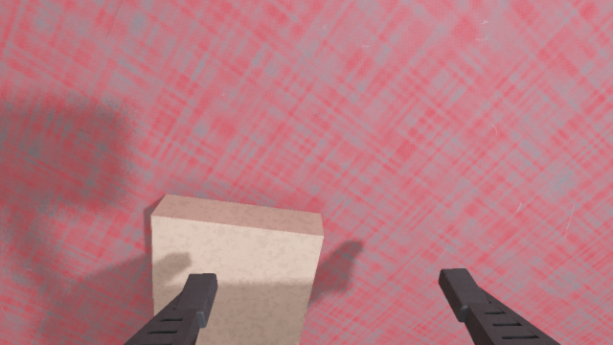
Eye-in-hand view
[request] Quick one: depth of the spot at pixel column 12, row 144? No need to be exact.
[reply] 6 inches
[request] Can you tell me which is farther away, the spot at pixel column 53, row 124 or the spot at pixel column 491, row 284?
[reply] The spot at pixel column 491, row 284
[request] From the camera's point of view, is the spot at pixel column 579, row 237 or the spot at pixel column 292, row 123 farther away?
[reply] The spot at pixel column 579, row 237
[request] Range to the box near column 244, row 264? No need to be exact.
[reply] 7 inches
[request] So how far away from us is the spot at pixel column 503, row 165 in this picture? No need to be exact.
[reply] 7 inches
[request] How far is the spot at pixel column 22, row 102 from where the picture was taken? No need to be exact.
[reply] 6 inches
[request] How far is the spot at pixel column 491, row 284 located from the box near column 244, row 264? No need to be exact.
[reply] 6 inches
